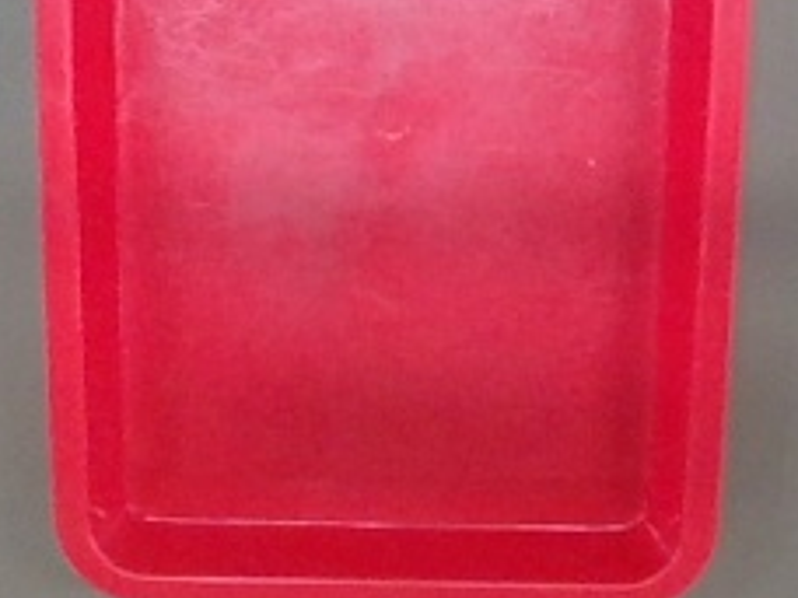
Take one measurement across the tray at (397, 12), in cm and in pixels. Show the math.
Real size ≈ 26.0 cm
Opposite edges: (43, 174), (736, 181)
Size in the image = √((736 − 43)² + (181 − 174)²) = 693 px
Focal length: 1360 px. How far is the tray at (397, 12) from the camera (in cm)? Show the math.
Depth = focal length × real size / size in the image = 1360 × 26.0 / 693 = 51.0 cm
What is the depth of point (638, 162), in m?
0.534
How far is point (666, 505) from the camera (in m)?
0.542
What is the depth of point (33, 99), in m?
0.537
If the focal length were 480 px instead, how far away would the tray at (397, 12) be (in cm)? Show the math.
Depth = focal length × real size / size in the image = 480 × 26.0 / 693 = 18.0 cm
